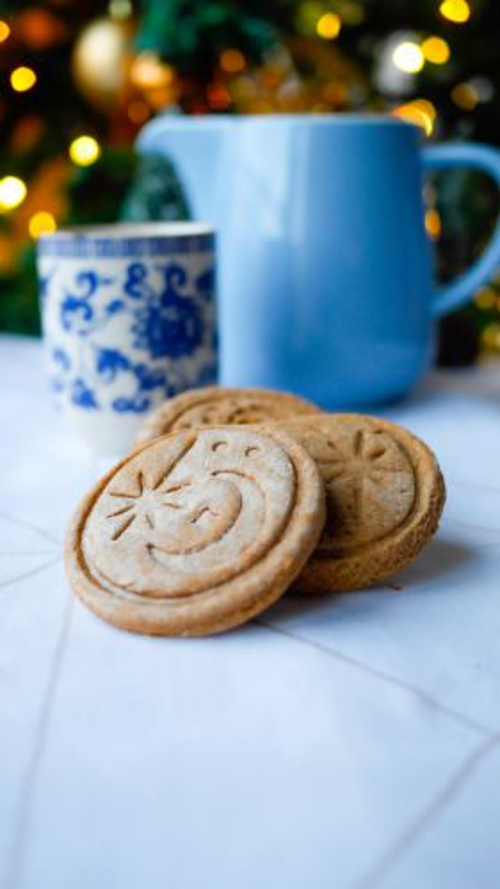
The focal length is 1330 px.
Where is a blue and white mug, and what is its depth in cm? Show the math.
Position in the image: (127, 322)
Edge pixels: (96, 450), (150, 223)
Apparent span = sqrt((150 - 96)^2 + (450 - 223)^2) = 233 px
True span: about 8.2 cm
Depth = focal length * true span / apparent span = 1330 * 8.2 / 233 = 46.8 cm
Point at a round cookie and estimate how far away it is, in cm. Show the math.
Position in the image: (196, 530)
Edge pixels: (72, 585), (319, 477)
Apparent span = sqrt((319 - 72)^2 + (585 - 477)^2) = 270 px
True span: about 7.4 cm
Depth = focal length * true span / apparent span = 1330 * 7.4 / 270 = 36.5 cm
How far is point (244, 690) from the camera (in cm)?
33.3
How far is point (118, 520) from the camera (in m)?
0.372
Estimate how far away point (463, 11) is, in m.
0.575
